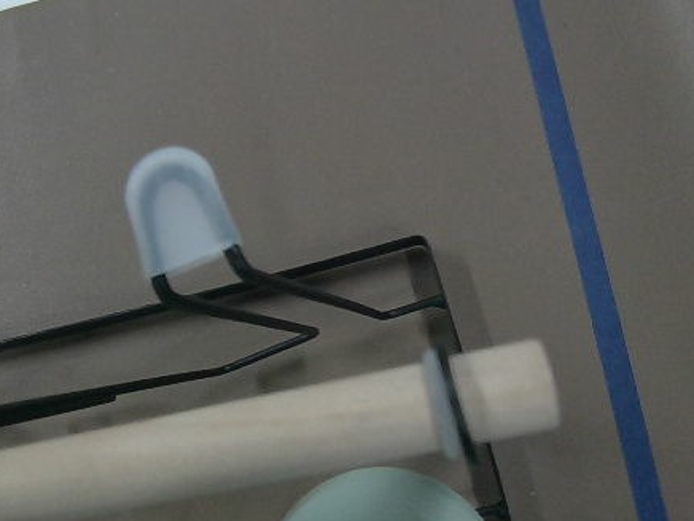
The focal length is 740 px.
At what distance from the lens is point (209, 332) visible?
31.0 cm

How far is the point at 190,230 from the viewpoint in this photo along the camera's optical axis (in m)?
0.143

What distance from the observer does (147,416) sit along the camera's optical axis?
0.999 feet

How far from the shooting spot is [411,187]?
1.011ft

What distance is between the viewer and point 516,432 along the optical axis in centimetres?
11.3

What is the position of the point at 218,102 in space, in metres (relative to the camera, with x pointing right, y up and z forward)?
(-0.057, 0.070, 0.331)

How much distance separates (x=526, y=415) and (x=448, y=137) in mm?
213

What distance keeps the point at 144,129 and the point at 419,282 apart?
0.469 feet

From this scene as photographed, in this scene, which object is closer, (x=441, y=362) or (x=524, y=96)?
(x=441, y=362)

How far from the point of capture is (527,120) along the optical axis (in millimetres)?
307

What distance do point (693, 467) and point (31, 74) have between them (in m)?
0.331

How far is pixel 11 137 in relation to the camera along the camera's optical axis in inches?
13.54

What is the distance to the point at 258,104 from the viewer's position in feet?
1.074

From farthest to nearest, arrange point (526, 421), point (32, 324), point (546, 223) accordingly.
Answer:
1. point (32, 324)
2. point (546, 223)
3. point (526, 421)

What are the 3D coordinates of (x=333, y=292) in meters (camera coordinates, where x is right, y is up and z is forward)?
(-0.006, -0.013, 0.306)

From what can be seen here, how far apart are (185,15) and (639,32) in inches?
7.77

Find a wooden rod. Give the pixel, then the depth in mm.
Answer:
(131, 464), 119 mm

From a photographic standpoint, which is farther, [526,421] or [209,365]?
[209,365]
